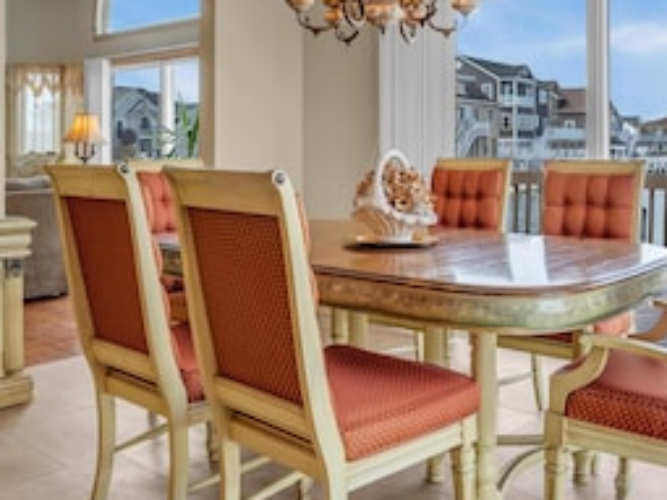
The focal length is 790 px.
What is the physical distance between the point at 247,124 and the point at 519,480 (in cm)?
297

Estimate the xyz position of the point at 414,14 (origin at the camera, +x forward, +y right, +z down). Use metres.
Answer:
(2.69, 0.29, -0.84)

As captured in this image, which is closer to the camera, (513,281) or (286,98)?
(513,281)

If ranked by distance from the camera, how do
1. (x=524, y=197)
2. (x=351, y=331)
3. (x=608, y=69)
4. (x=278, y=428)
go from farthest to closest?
(x=524, y=197)
(x=608, y=69)
(x=351, y=331)
(x=278, y=428)

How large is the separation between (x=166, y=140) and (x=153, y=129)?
1.94 feet

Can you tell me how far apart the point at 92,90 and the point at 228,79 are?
151 inches

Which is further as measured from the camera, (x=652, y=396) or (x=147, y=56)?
(x=147, y=56)

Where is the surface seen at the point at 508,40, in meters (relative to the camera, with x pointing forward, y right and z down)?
(4.53, 1.05, -1.25)

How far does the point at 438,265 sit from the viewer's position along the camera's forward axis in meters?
2.20

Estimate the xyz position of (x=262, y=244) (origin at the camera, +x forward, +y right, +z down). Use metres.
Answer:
(1.76, -0.15, -0.02)

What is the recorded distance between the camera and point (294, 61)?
5287 millimetres

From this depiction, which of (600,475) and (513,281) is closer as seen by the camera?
(513,281)

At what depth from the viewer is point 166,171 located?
193 cm

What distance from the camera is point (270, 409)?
190cm

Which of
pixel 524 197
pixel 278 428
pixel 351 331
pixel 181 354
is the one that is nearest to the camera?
pixel 278 428

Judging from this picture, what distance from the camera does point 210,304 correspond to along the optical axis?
1.99m

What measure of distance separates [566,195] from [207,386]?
1.79 meters

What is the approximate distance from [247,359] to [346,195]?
3377mm

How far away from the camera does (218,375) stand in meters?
2.06

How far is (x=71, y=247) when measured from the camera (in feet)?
8.08

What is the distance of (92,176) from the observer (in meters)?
2.20

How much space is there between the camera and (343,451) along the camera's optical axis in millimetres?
1843

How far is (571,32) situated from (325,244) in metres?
2.40
